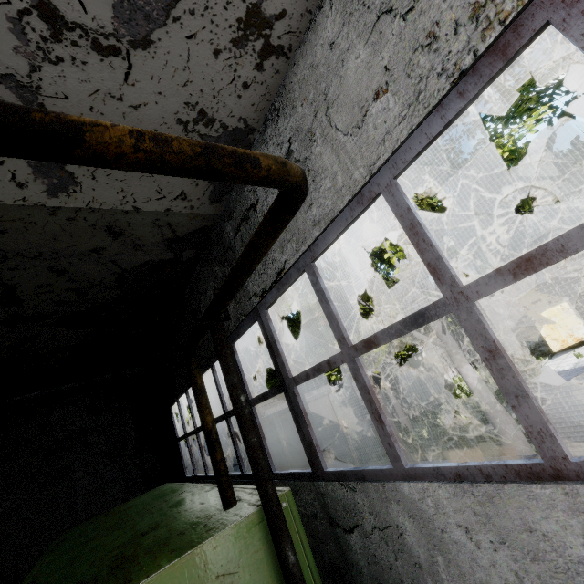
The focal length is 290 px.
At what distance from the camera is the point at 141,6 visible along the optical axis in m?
2.40

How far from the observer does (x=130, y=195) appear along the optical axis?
4.02m

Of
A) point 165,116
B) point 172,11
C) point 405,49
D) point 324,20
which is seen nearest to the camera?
point 405,49

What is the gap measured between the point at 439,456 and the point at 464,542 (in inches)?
392

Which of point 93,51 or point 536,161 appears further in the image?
point 536,161

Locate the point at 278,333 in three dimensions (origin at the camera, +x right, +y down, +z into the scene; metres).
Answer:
(-0.19, 0.61, 4.30)

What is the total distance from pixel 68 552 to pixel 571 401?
571 inches

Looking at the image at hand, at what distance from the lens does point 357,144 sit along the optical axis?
2.65m

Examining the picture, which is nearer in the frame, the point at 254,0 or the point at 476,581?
the point at 476,581

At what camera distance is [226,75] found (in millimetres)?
3105

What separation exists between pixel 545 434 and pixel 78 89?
4634 millimetres

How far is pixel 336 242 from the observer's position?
124 inches

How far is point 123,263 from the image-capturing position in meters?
5.29

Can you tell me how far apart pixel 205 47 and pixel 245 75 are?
0.49 meters

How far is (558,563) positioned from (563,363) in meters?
19.6

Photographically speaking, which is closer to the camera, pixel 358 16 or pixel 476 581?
pixel 476 581

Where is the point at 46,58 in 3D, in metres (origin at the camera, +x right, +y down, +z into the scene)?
(-2.07, -1.96, 2.46)

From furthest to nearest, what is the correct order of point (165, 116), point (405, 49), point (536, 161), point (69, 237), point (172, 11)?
point (536, 161)
point (69, 237)
point (165, 116)
point (172, 11)
point (405, 49)

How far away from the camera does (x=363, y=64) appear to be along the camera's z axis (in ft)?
8.21

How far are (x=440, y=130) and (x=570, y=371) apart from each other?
17853 mm

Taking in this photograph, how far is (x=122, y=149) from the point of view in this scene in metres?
0.84

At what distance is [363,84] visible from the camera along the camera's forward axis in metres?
2.53

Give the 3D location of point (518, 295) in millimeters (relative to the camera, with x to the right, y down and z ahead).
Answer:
(14597, 206, 18797)
